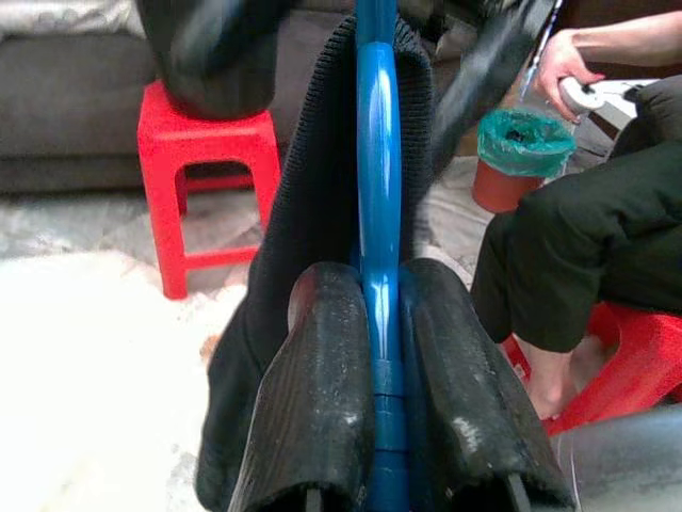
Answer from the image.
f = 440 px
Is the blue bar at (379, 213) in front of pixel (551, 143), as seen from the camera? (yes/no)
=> yes
